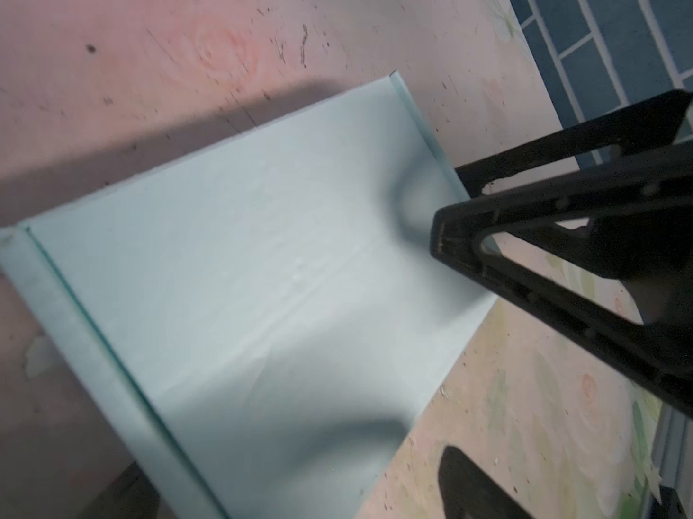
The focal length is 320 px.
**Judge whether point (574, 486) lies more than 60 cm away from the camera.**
no

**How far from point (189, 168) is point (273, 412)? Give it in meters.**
0.065

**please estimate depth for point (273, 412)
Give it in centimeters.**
7.8

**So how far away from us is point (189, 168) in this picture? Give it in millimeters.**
83

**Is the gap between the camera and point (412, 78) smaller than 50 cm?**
yes

